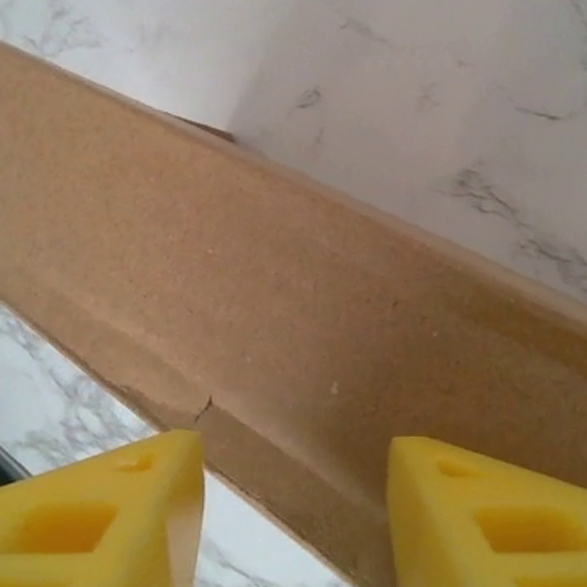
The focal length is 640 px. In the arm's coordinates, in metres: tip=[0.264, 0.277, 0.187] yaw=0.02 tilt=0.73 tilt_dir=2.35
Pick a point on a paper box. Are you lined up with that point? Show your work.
Paper box: at (262, 295)
Going straight down, the gripper lands at: (334, 446)
Error right in the picture ≈ -0.016 m
Error up in the picture ≈ 0.024 m
Picture right, in the arm's axes = (cos(yaw), sin(yaw)) = (cos(0.02), sin(0.02)) = (1.000, 0.020)
Picture up, in the arm's axes = (-sin(yaw), cos(yaw)) = (-0.020, 1.000)
Move = error right · picture right + error up · picture up = -0.016 · (1.000, 0.020) + 0.024 · (-0.020, 1.000) = (-0.016, 0.024) m
Goal = tip + move = (0.264, 0.277) + (-0.016, 0.024) = (0.248, 0.301) m
Length of the move = √((-0.016)² + 0.024²) = 0.029 m
Lined up (within 0.02 m)? 0.029 ≥ 0.02, so no
